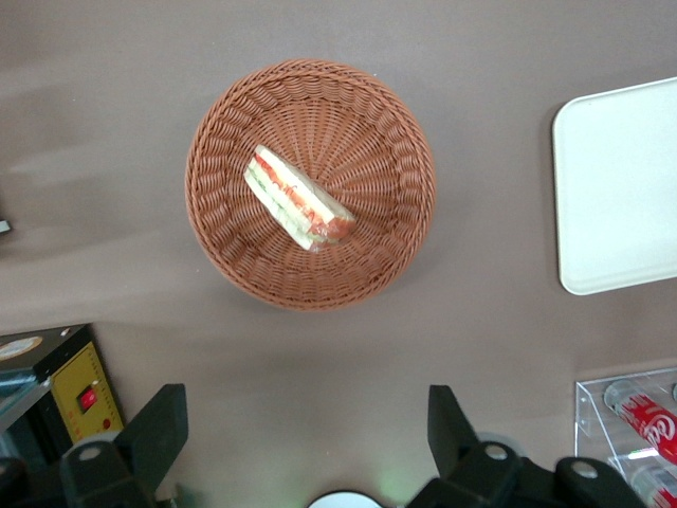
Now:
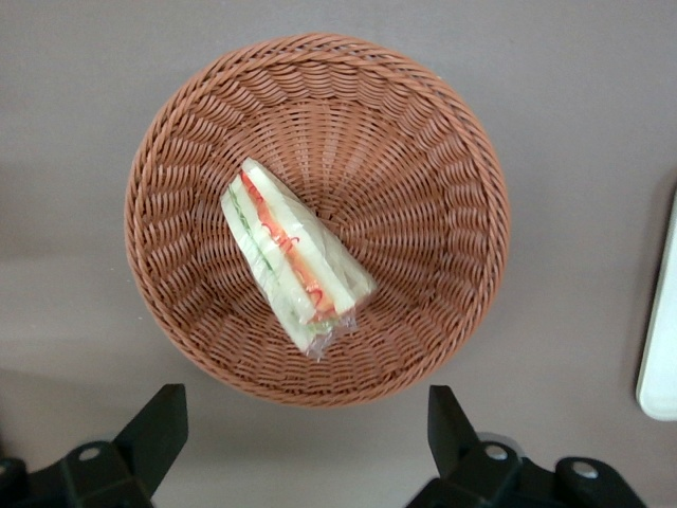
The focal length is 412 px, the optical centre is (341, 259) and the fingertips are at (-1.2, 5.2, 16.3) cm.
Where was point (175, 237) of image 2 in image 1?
[217, 205]
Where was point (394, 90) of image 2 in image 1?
[343, 87]
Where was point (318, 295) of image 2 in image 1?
[312, 214]
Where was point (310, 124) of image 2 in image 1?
[295, 117]
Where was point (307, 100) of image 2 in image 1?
[290, 102]
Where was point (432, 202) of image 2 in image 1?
[384, 158]
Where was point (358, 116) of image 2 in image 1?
[325, 108]
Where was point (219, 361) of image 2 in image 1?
[256, 285]
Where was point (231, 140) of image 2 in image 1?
[245, 135]
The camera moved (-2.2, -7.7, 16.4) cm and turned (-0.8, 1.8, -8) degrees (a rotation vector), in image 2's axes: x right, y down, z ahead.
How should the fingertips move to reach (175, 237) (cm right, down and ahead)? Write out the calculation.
Same point in image 1: (217, 205)
Lens distortion: small
Without the rotation = (217, 205) rotated by (0.8, -1.8, 8) degrees = (212, 181)
Shift in y = 181 - 237 = -56 px
Pixels from centre = 181 - 259 = -78 px
Depth = (focal length * move down - pixels from centre * move ahead) / shift = (412 * (-7.7) - (-78) * 16.4) / (-56) = (-3172.4 - (-1279.2)) / (-56) = -1893.2 / (-56) = 33.8 cm
Right of the camera = (x - centre x) * depth / focal length = (175 - 341) * 33.8 / 412 = -13.6 cm
Down from the camera = (y - centre y) * depth / focal length = (237 - 259) * 33.8 / 412 = -1.8 cm
Offset = (right, down, depth) - fingertips = (-13.6, -1.8, 33.8) - (-1.2, 5.2, 16.3) = (-12.4, -7.0, 17.5) cm
Is that point where the fingertips would close? no
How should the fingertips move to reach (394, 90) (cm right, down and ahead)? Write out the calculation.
Same point in image 1: (343, 87)
Lens distortion: small
Without the rotation = (343, 87) rotated by (0.8, -1.8, 8) degrees = (355, 81)
Shift in x = 355 - 394 = -39 px
Pixels from centre = 355 - 341 = 14 px
Depth = (focal length * move right - pixels from centre * move ahead) / shift = (412 * (-2.2) - 14 * 16.4) / (-39) = (-906.4 - 229.6) / (-39) = -1136 / (-39) = 29.1 cm
Right of the camera = (x - centre x) * depth / focal length = (394 - 341) * 29.1 / 412 = 3.7 cm
Down from the camera = (y - centre y) * depth / focal length = (90 - 259) * 29.1 / 412 = -11.9 cm
Offset = (right, down, depth) - fingertips = (3.7, -11.9, 29.1) - (-1.2, 5.2, 16.3) = (4.9, -17.1, 12.8) cm
Is that point where the fingertips would close? no
